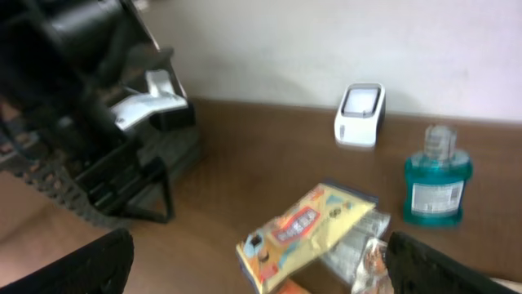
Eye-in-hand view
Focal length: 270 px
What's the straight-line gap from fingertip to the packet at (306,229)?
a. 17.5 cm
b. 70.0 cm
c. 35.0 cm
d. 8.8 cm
c. 35.0 cm

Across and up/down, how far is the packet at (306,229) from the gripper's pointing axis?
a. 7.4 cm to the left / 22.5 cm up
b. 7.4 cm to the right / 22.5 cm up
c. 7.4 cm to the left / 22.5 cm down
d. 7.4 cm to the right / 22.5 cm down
d. 7.4 cm to the right / 22.5 cm down

